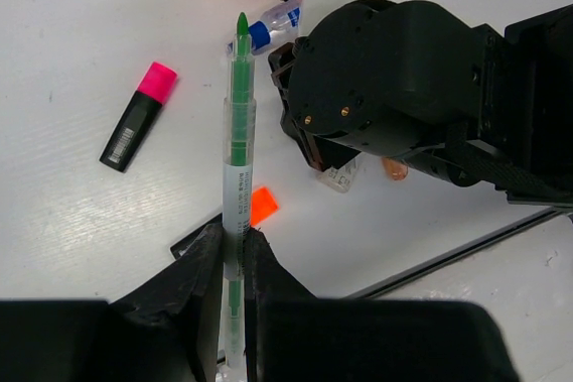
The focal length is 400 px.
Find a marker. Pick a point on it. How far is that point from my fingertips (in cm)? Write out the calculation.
Where the fingertips would meet: at (234, 236), depth: about 14.9 cm
Marker: at (151, 95), depth: about 35.6 cm
Forward = object depth - fingertip depth = 35.6 - 14.9 = 20.7 cm
Right of the fingertips: about -8.3 cm
Down from the fingertips: about -10.4 cm
Straight-line distance = sqrt(forward^2 + right^2 + down^2) = sqrt(20.7^2 + (-8.3)^2 + (-10.4)^2) = 24.6 cm
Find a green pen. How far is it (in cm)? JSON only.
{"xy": [238, 103], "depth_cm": 11.6}
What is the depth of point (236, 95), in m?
0.115
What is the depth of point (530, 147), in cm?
16.9
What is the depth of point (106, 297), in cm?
35.1
